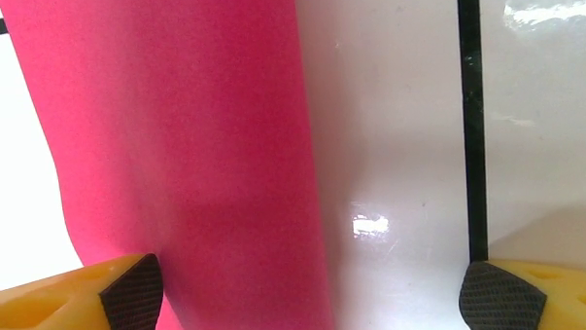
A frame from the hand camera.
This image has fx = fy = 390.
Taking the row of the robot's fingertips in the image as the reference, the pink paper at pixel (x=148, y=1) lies above it.
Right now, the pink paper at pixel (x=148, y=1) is 0.07 meters from the gripper tips.
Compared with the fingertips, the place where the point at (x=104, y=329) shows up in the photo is lower.
